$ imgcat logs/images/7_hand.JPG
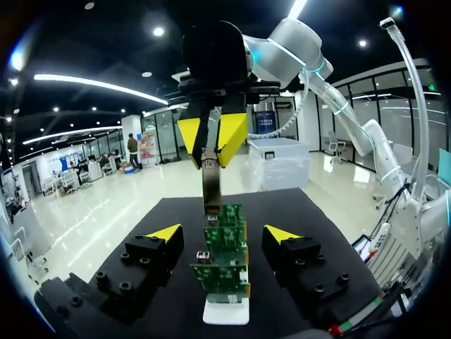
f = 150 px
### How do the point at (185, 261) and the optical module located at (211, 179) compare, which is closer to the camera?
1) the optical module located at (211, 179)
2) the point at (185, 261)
1

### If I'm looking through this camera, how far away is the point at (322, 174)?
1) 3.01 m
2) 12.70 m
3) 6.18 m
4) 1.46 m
1

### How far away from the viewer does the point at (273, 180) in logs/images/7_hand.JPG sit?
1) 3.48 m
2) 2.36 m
2

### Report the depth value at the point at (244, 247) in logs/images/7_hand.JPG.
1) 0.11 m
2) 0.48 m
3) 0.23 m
3

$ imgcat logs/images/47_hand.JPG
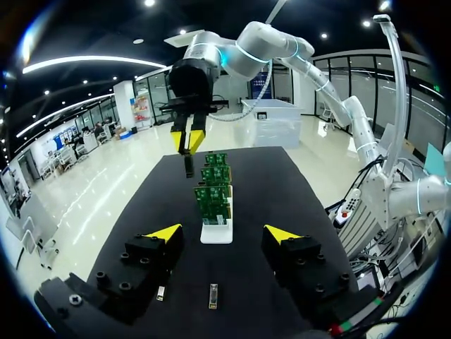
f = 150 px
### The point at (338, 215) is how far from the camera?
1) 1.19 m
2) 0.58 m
2

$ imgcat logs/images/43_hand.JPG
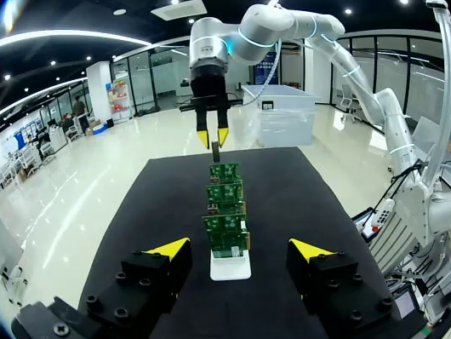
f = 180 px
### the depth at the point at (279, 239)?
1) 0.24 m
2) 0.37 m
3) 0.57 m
2

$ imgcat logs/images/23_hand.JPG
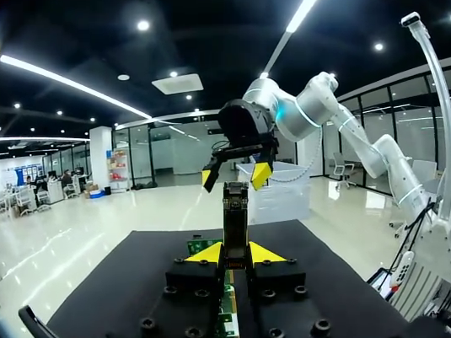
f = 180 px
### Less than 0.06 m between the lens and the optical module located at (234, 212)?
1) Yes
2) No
2

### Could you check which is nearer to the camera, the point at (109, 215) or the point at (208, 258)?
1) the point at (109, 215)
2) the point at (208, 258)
2

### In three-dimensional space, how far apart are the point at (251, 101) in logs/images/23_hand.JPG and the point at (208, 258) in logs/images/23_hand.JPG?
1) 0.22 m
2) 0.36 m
2

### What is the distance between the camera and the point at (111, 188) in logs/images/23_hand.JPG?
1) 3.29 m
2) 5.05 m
2

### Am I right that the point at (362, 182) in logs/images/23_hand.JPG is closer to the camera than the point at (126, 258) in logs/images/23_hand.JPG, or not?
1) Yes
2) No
2

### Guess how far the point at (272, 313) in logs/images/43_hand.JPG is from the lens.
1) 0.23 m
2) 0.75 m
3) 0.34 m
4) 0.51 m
1

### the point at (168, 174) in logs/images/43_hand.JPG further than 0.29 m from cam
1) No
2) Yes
2

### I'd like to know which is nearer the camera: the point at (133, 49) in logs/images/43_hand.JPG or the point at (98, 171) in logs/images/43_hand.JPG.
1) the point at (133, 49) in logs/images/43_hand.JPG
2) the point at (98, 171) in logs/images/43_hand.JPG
2

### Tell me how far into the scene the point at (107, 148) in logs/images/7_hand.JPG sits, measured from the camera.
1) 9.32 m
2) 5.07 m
2

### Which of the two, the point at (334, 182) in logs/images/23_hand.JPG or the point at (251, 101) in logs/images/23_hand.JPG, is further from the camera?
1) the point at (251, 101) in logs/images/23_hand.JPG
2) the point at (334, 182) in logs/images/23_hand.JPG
2

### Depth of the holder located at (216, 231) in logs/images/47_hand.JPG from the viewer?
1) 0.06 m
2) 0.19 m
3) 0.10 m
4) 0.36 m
4

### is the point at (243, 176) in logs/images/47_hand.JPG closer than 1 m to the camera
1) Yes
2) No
1

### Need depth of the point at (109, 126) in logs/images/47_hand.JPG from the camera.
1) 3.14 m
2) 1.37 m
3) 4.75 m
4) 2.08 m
3

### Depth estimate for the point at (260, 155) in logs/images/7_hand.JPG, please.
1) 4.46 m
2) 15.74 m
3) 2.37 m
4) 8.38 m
3

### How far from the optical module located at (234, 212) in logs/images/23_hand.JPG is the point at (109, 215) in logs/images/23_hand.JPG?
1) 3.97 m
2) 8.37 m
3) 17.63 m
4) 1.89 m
1

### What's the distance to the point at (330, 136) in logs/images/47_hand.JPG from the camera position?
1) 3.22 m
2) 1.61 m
1

